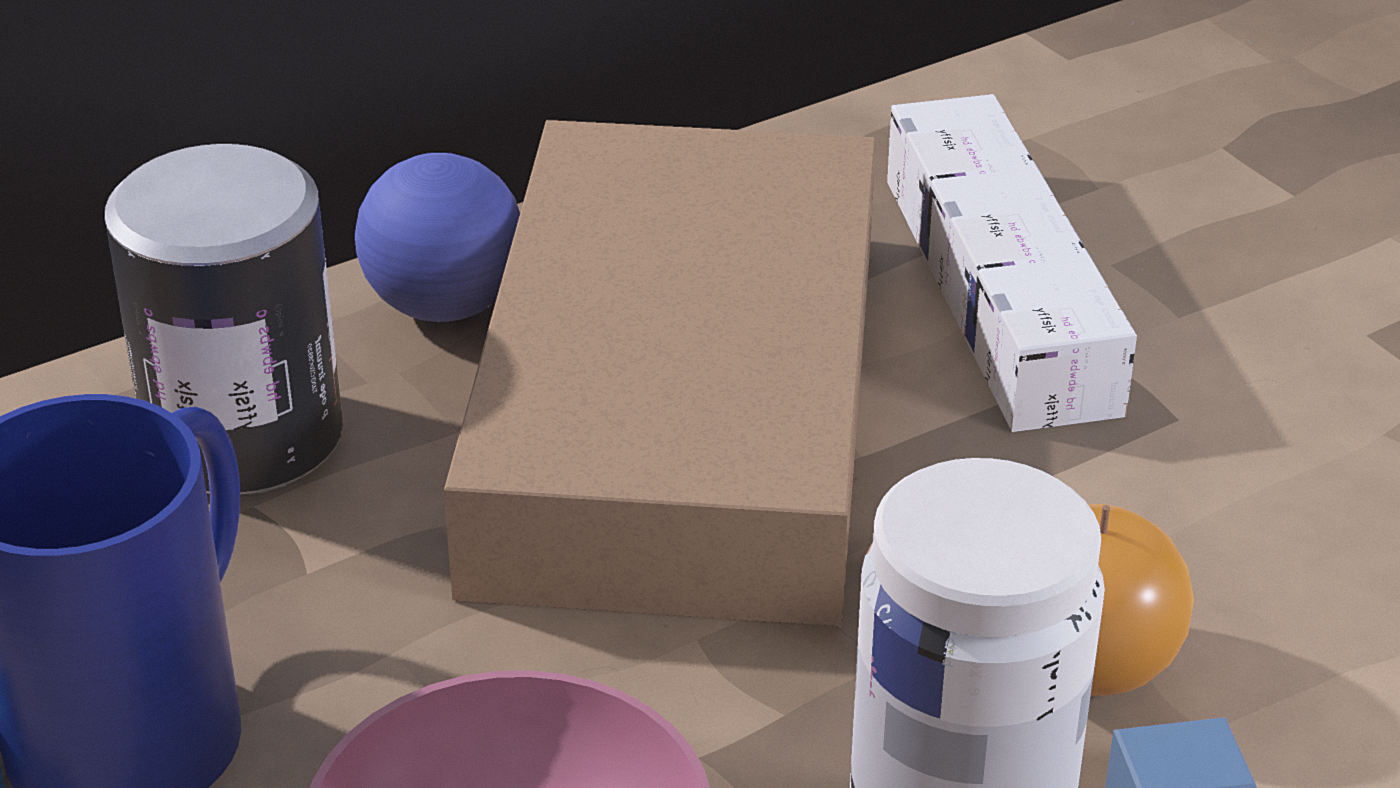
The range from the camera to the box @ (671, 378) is eighty-nine centimetres.
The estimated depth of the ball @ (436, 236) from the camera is ninety-six centimetres.
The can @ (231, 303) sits eighty-six centimetres from the camera.
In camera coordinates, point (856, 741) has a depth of seventy-three centimetres.
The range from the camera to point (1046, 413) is ninety-five centimetres.
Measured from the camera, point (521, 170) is one hundred forty-seven centimetres away.
